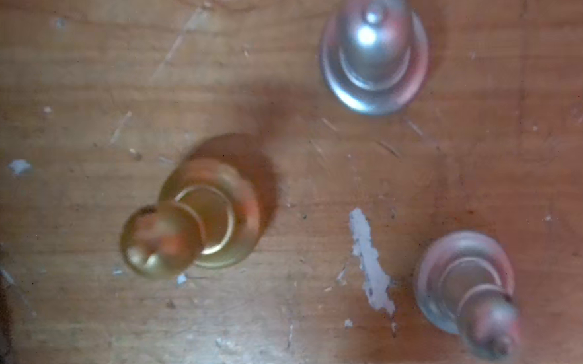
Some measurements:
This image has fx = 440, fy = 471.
How far does the camera sit from the point at (211, 231)? Use a full sentence.
=> From the lens, the point at (211, 231) is about 10.3 cm away.
Estimate how far from the lens the gold pawn at (189, 227) is. Use a full sentence.
=> Measured from the camera, the gold pawn at (189, 227) is 8.7 cm away.
So how far is the point at (108, 199) from the gold pawn at (189, 227)? Reply in plain English.
=> Straight-line distance, the point at (108, 199) to the gold pawn at (189, 227): 4.7 cm.
Estimate the camera's range to the point at (108, 199). Use a full sentence.
=> From where the picture was taken, the point at (108, 199) is about 12.5 cm away.
Compared with the point at (131, 337), is the point at (570, 39) farther from the camera?
=> No
